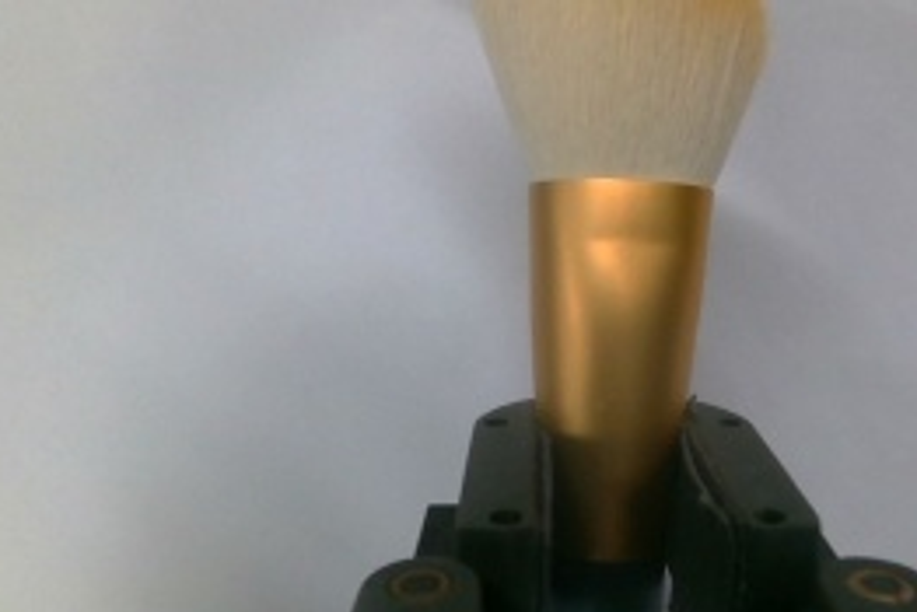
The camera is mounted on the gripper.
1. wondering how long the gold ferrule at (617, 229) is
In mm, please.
~40 mm
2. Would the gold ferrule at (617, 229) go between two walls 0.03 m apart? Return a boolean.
true
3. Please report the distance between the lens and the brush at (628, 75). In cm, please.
~7.4 cm
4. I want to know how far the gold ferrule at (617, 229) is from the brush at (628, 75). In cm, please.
~1.5 cm
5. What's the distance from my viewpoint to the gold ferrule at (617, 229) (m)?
~0.076 m
